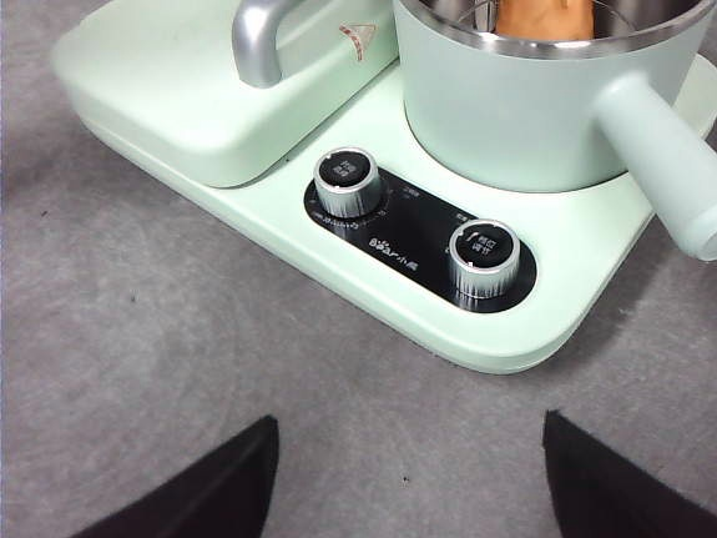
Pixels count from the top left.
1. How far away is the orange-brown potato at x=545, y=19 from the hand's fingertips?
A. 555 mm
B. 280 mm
B.
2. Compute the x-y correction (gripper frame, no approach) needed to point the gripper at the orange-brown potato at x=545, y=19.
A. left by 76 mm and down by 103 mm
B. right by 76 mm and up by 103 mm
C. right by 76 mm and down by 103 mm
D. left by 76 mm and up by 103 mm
B.
